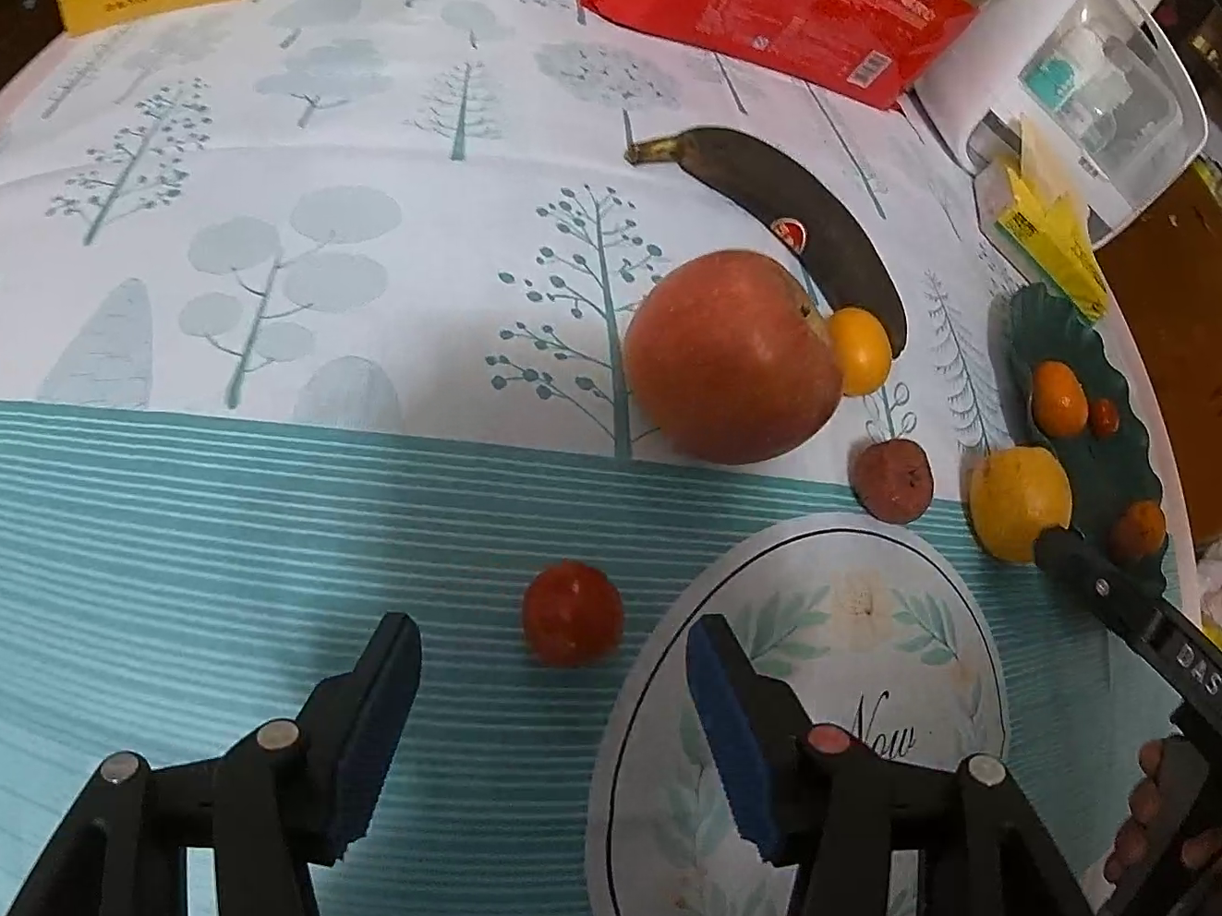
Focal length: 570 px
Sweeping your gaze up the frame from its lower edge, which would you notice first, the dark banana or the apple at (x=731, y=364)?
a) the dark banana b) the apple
b
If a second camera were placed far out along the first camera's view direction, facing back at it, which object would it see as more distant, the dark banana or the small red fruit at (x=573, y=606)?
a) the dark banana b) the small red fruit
b
